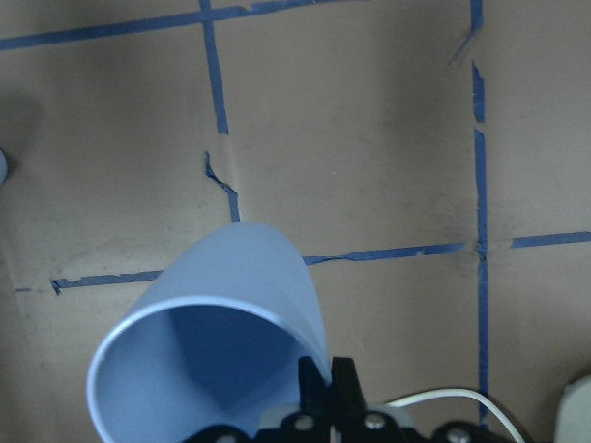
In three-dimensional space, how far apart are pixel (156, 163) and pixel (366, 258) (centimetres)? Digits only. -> 22.6
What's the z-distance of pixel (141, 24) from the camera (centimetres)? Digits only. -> 40.3
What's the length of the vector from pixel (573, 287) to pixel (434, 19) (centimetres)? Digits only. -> 29.3
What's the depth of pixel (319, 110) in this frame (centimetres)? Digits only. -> 41.4
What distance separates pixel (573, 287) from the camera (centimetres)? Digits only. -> 44.3
